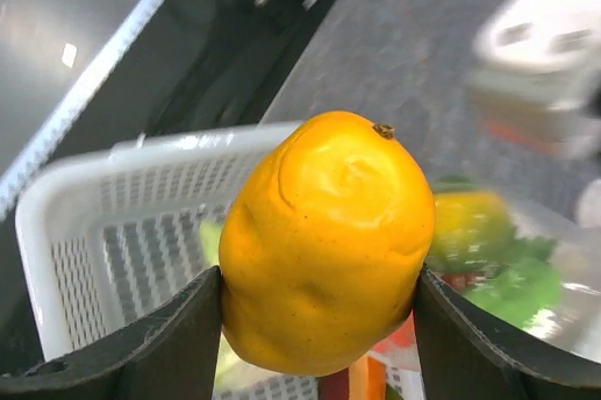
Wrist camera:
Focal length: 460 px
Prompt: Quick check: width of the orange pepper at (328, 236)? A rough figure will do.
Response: 2 inches

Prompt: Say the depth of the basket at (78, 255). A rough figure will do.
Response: 13 inches

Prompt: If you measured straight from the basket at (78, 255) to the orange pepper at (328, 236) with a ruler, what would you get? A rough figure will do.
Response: 11 inches

